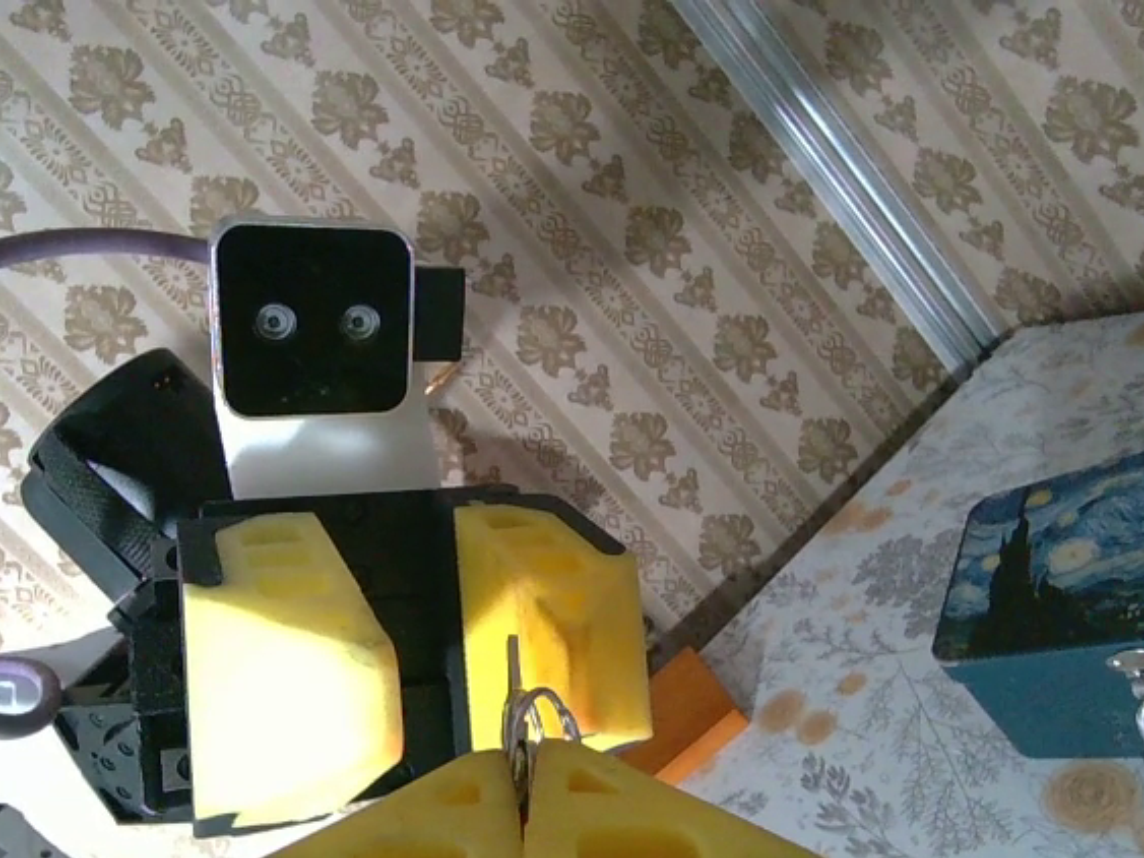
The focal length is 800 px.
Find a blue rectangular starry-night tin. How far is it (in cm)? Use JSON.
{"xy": [1053, 590], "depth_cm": 36.7}
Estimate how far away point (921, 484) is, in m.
0.662
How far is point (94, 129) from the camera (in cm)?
66.7
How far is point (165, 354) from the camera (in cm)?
24.9
